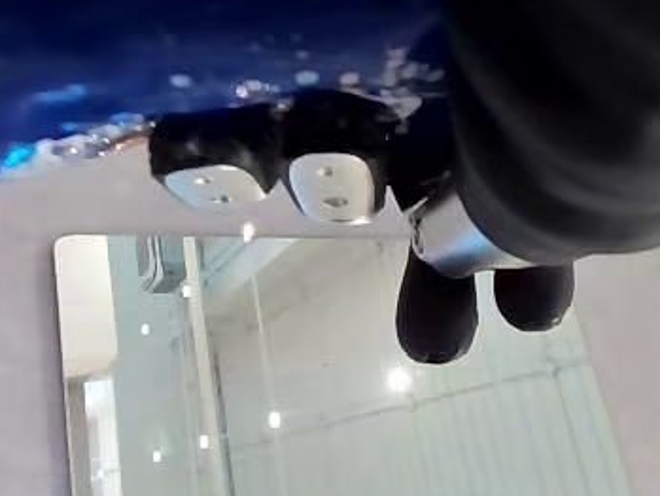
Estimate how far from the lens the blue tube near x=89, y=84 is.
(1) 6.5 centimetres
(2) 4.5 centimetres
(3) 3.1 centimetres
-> (1) 6.5 centimetres
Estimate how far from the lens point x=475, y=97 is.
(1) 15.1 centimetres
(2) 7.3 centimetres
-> (2) 7.3 centimetres
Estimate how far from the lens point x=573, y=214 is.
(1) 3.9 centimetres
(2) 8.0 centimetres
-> (2) 8.0 centimetres
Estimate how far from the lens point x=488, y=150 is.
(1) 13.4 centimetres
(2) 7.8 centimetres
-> (2) 7.8 centimetres
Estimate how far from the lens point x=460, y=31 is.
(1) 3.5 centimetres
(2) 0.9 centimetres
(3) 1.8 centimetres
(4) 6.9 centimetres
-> (4) 6.9 centimetres
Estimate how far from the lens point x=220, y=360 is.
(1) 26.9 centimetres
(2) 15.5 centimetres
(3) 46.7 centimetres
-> (3) 46.7 centimetres
